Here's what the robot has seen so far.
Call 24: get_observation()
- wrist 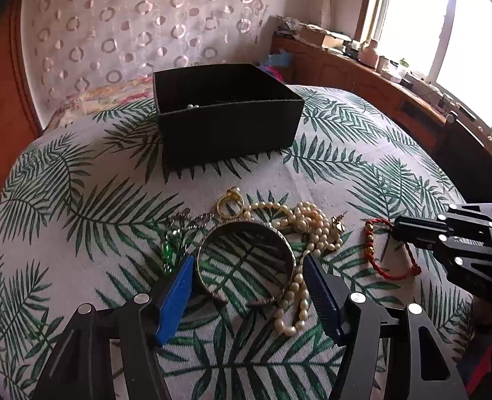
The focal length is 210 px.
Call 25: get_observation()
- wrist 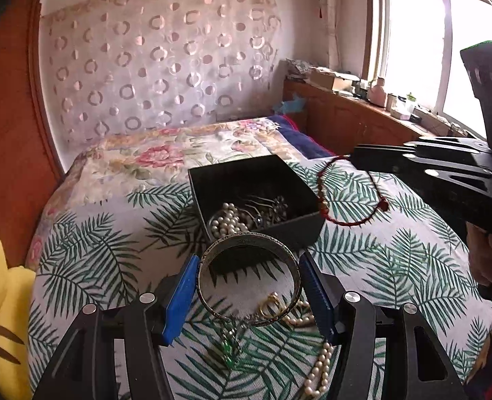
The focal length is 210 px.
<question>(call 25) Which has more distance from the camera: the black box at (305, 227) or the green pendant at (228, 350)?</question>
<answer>black box</answer>
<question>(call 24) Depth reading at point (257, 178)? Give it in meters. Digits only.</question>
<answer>0.180</answer>
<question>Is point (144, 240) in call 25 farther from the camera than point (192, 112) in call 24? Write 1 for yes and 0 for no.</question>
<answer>1</answer>
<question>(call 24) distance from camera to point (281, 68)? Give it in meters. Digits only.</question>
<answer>1.577</answer>
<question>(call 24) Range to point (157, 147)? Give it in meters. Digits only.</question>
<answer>0.196</answer>
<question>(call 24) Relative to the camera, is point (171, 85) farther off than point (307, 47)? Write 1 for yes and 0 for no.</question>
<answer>0</answer>
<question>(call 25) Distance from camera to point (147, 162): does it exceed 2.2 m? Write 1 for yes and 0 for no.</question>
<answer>0</answer>
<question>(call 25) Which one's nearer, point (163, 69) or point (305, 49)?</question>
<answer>point (163, 69)</answer>
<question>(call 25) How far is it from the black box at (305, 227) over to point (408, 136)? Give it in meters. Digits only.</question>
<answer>1.274</answer>
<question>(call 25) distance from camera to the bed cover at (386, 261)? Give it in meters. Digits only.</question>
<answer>0.216</answer>
